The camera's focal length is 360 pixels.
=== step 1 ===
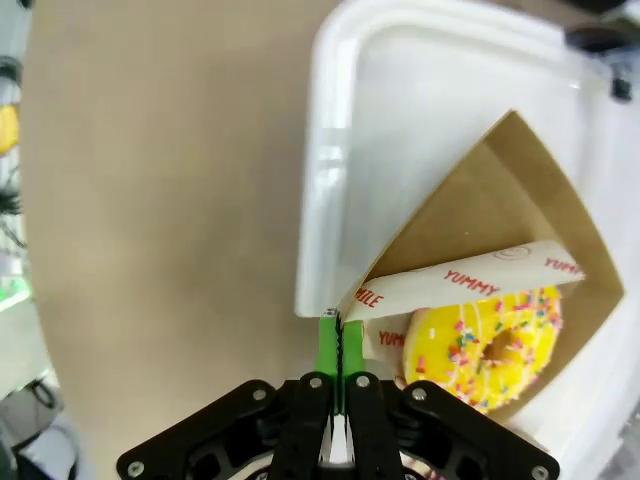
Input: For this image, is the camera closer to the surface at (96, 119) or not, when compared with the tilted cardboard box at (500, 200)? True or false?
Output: false
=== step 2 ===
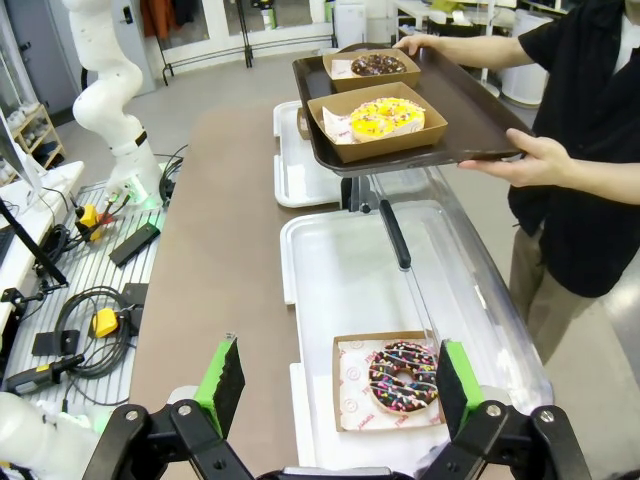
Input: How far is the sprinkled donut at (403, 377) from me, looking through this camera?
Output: 419 millimeters
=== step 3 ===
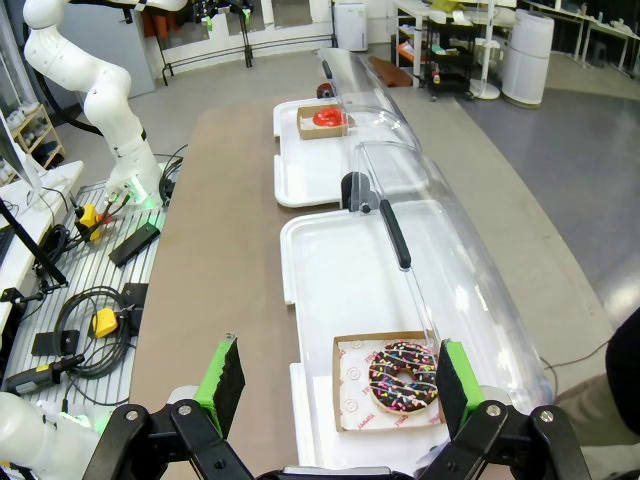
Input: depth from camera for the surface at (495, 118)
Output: 2592 millimeters
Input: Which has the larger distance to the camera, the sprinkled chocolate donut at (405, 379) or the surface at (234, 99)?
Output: the surface at (234, 99)
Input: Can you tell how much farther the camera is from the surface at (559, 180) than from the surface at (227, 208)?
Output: 1326 millimeters
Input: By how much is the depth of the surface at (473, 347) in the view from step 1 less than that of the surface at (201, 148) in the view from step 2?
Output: 761 millimeters
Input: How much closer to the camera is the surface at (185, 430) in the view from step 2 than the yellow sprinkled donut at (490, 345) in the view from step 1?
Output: 69 millimeters
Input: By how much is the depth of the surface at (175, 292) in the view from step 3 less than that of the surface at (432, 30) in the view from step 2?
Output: 2018 millimeters
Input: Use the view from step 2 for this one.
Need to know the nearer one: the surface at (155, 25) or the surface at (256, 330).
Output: the surface at (256, 330)
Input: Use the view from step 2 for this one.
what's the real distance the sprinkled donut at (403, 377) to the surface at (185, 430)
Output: 377 millimeters
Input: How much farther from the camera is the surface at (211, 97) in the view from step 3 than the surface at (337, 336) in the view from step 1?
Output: 3004 millimeters
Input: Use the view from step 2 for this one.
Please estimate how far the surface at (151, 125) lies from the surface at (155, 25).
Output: 1403 millimeters
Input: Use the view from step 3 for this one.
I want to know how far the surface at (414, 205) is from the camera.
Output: 419 millimeters
